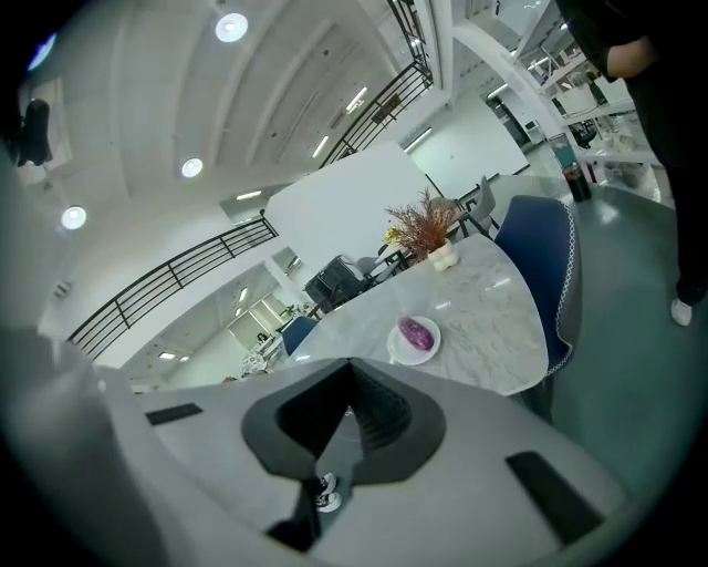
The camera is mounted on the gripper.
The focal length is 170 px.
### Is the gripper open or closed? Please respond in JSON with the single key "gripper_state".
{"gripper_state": "open"}

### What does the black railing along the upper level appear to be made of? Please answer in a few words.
Black-painted metal

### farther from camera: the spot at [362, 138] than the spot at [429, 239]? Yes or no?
Yes

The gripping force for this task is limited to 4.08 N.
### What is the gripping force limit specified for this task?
The gripping force limit is 4.08 N.

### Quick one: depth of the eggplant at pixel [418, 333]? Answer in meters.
0.34

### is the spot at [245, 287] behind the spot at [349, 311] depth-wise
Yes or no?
Yes

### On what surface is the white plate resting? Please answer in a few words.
A marble-patterned tabletop

